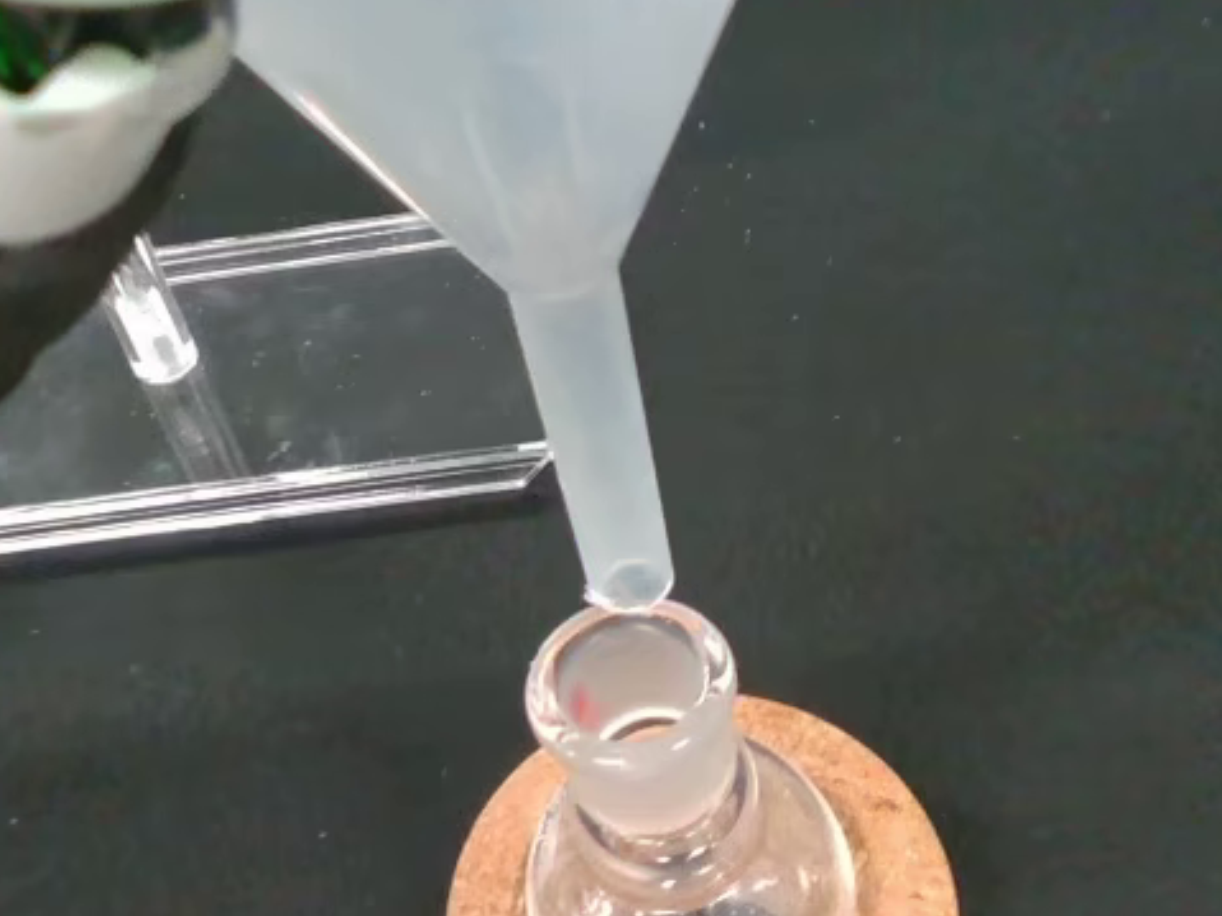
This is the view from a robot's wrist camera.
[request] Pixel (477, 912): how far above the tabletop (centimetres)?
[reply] 3.0
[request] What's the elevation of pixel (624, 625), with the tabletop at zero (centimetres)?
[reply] 8.9
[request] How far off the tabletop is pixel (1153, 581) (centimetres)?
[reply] 0.0
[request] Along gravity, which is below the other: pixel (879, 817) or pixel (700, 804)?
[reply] pixel (879, 817)
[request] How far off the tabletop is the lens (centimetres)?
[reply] 25.0
